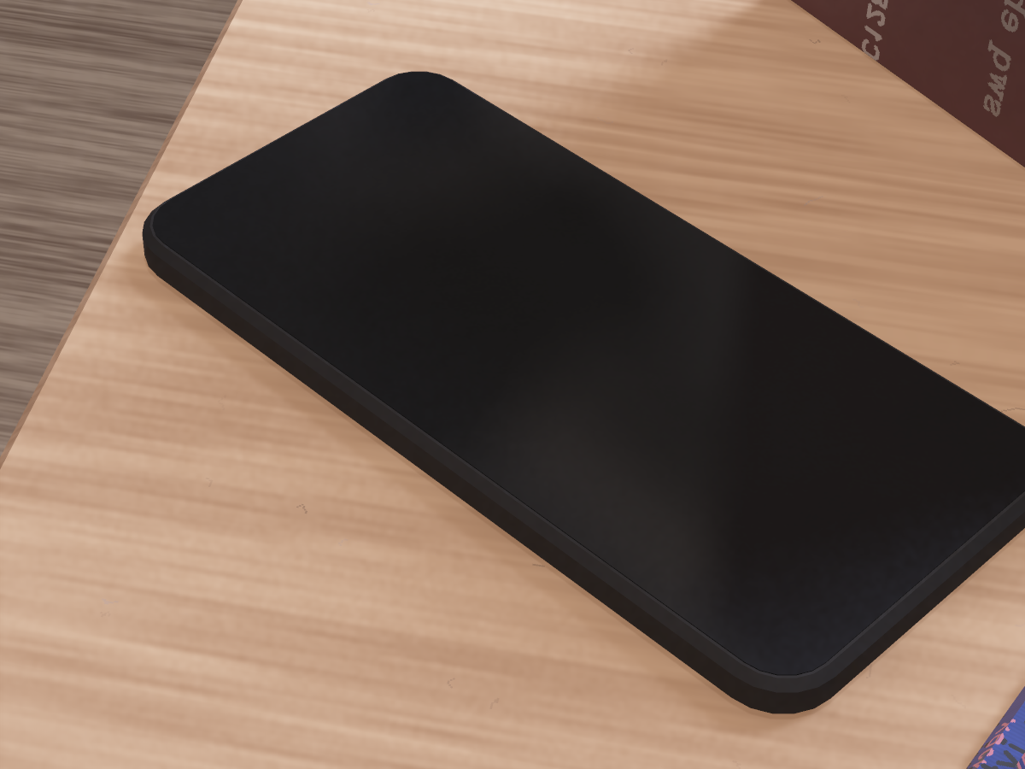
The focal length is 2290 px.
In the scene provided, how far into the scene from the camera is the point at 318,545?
0.37 m

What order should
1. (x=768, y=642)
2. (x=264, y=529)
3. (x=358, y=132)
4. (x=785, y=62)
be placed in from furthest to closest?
(x=785, y=62)
(x=358, y=132)
(x=264, y=529)
(x=768, y=642)

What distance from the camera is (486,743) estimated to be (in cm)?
33.8

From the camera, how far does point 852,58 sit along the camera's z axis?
46.9cm

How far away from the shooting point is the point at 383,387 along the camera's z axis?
382 millimetres

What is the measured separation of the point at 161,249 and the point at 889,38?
15.5cm

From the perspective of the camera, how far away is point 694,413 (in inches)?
14.91

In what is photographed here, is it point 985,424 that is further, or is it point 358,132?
point 358,132

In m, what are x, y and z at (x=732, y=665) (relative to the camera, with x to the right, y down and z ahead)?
(0.033, 0.042, 0.341)

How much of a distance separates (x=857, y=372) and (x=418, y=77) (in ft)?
0.37

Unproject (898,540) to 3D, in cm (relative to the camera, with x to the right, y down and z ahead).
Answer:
(6.1, 2.4, 35.9)

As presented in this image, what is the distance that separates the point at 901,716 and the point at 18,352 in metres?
1.15

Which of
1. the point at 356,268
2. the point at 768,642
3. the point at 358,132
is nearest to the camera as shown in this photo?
the point at 768,642

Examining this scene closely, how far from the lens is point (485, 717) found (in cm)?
34.2

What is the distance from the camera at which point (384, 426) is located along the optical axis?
0.38 metres

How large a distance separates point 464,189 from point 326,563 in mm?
89

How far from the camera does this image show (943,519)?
14.27 inches

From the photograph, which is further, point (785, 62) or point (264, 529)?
point (785, 62)

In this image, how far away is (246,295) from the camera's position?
0.40 m

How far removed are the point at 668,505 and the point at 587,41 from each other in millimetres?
140

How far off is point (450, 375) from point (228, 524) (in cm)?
4.5

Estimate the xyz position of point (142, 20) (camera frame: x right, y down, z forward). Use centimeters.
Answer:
(-27.4, -26.9, 169.3)

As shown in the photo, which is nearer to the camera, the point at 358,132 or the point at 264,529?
the point at 264,529
